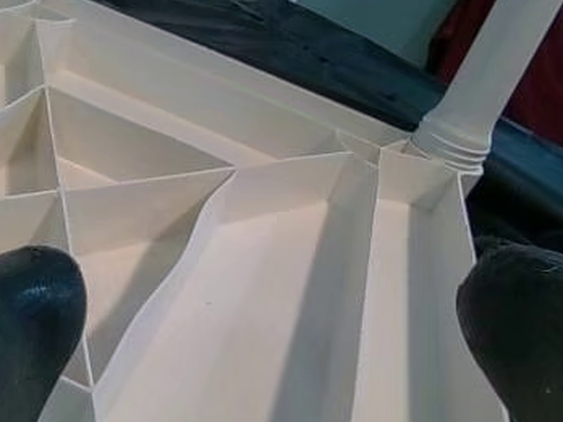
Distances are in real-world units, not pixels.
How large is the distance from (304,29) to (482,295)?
0.847m

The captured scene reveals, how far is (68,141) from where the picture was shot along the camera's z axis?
0.990 feet

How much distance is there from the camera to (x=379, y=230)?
0.351m

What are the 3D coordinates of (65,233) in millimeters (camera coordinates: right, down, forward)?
(-73, 8, 219)

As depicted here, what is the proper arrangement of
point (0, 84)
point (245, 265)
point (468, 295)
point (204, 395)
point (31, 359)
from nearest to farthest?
point (31, 359)
point (468, 295)
point (204, 395)
point (245, 265)
point (0, 84)

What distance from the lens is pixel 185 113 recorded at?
40.8cm

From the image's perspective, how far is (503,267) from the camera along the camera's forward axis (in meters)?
0.097

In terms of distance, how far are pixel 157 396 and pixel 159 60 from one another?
0.891ft

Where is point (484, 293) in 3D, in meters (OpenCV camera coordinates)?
(0.029, 0.012, 0.099)

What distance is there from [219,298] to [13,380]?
0.178 metres

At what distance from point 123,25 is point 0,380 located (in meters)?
0.393

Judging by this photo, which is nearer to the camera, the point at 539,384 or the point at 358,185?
the point at 539,384

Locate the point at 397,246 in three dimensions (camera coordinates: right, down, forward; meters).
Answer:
(0.057, 0.018, 0.340)

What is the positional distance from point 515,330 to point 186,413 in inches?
4.81

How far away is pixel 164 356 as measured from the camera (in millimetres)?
208

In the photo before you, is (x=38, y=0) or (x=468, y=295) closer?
(x=468, y=295)

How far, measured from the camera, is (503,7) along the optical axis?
1.288ft

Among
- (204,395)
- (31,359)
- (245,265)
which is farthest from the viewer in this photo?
(245,265)

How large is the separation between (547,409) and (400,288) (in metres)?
0.216

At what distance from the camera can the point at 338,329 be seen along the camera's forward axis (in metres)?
0.247

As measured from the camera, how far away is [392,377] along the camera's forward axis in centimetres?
24.0

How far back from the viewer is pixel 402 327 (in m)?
0.274

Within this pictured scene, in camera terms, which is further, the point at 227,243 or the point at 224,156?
the point at 224,156
